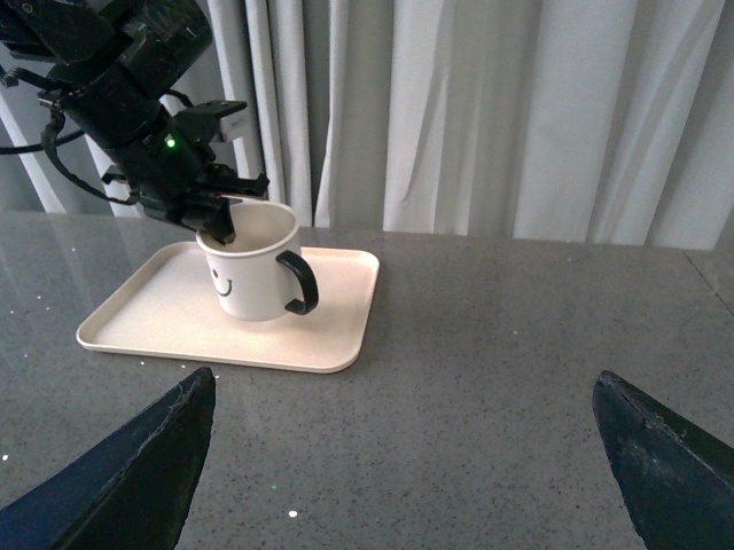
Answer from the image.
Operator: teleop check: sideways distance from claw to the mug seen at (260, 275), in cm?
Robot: 10.5 cm to the left
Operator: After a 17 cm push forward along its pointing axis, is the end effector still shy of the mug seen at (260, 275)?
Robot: Yes
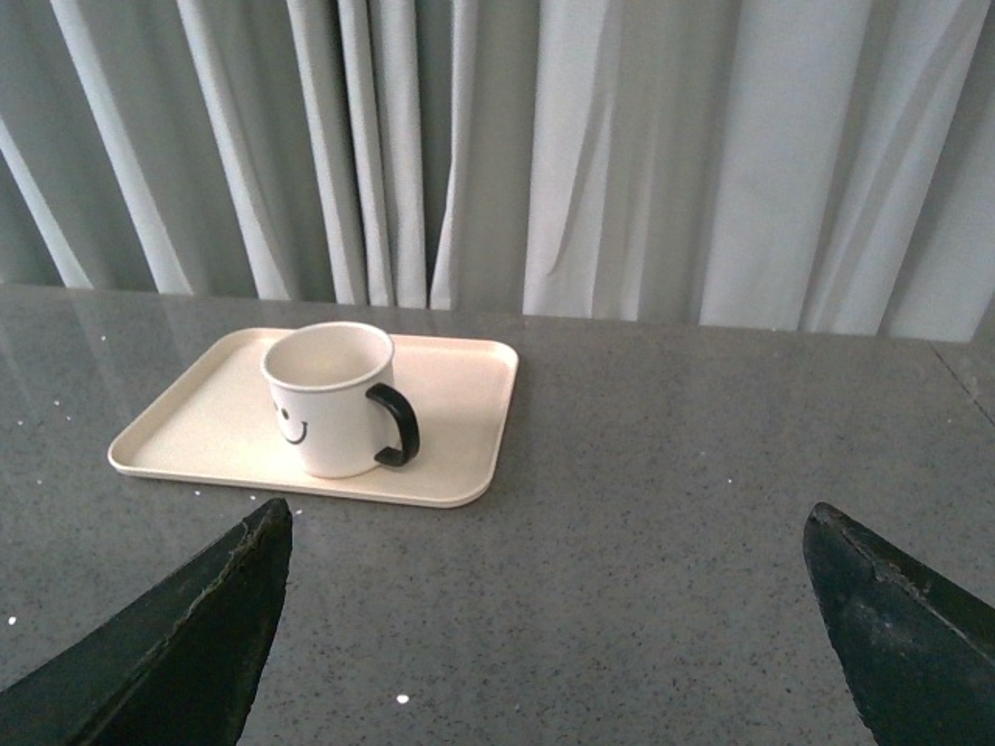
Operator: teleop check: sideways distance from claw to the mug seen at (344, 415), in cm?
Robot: 11.2 cm to the left
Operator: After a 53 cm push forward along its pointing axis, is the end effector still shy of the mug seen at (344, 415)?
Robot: No
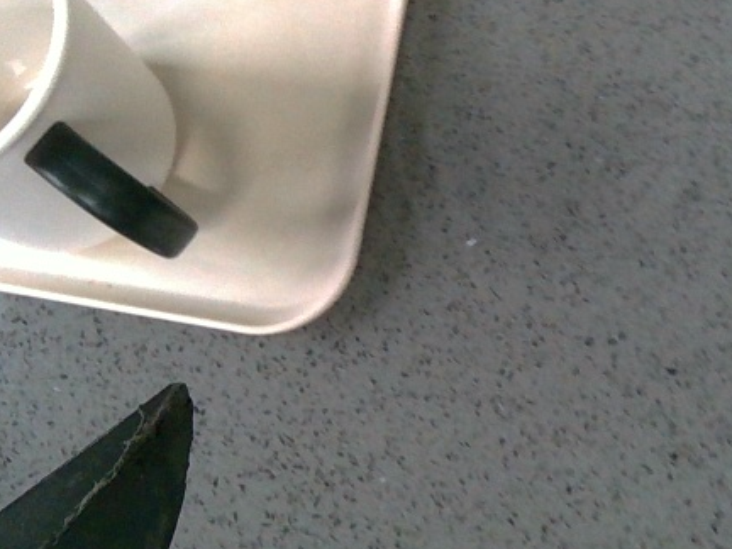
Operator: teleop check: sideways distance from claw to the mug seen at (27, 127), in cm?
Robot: 11.4 cm to the left
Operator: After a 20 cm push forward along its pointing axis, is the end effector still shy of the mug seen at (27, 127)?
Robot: No
